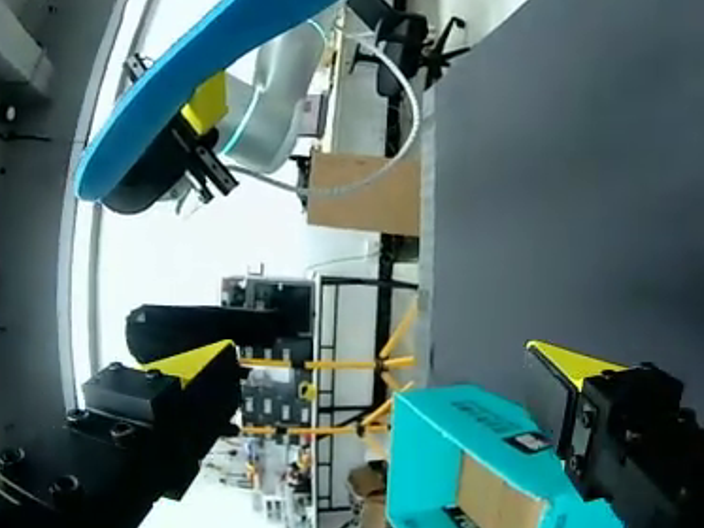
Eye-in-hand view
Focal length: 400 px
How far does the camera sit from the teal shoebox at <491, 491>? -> It's 591 mm away.
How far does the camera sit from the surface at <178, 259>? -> It's 2922 mm away.
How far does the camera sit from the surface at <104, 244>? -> It's 2802 mm away.
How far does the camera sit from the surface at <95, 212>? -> It's 2721 mm away.
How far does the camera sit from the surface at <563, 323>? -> It's 487 mm away.
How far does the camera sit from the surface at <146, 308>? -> It's 2001 mm away.
